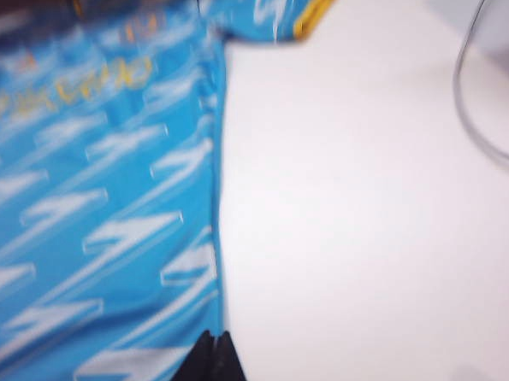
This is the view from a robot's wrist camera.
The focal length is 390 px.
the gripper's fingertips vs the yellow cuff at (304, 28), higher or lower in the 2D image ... lower
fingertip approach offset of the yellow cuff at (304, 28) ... 16.5 inches
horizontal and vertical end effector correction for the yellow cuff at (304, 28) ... 2.2 inches right; 0.5 inches up
